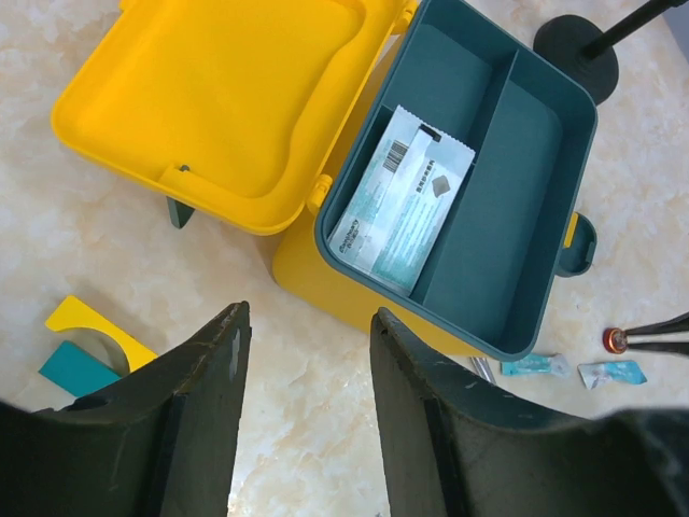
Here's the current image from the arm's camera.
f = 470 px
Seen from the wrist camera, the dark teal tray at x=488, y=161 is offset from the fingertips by 0.129 m to the right.
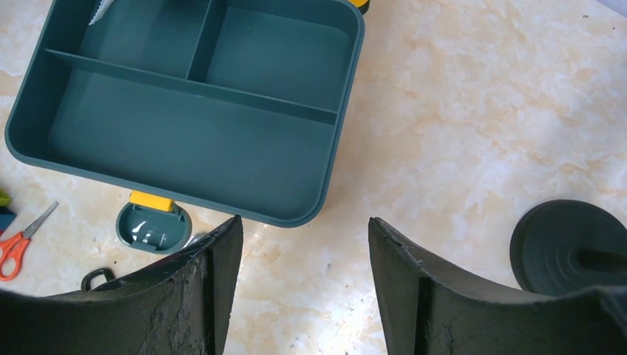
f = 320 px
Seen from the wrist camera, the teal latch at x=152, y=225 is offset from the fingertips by 0.105 m to the left.
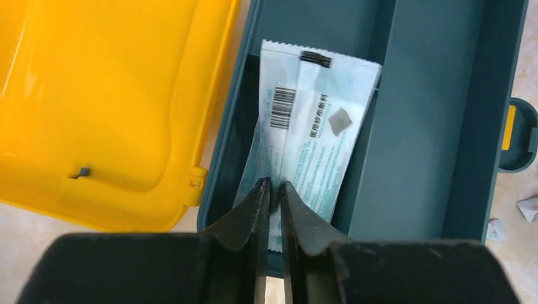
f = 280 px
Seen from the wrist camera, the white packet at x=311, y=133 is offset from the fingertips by 0.019 m to the right.
